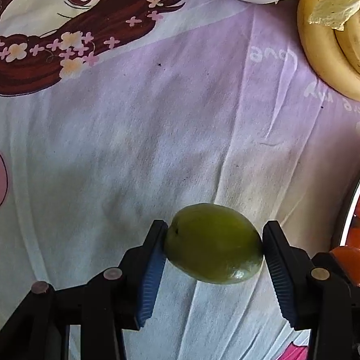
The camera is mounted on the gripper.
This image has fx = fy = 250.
Euclidean distance the green oval fruit at column 213, row 243 to the spot at pixel column 146, row 107:
103 millimeters
3D distance between the spot at pixel column 238, row 166 and the spot at pixel column 23, row 53:
182 millimeters
the green oval fruit at column 213, row 243 distance to camera:
104 millimeters
viewer distance to the spot at pixel column 328, row 56:
179 millimeters
